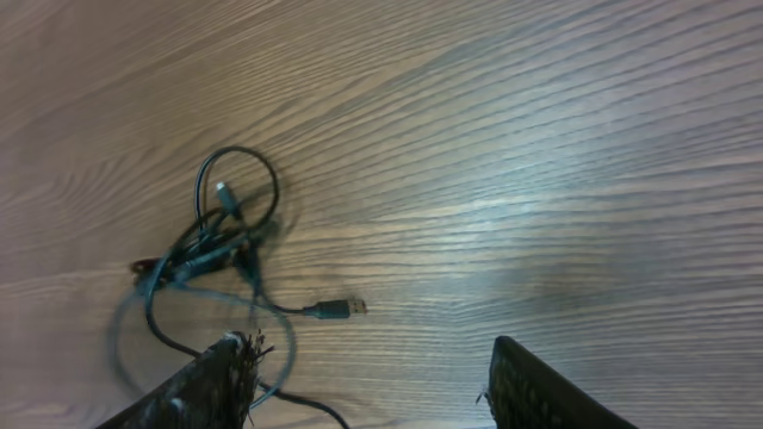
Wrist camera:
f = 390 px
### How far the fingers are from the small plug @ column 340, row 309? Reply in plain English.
Distance from the fingertips to the small plug @ column 340, row 309: 23.9 cm.

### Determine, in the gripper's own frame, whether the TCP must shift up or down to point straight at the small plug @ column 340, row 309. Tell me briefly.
It's down.

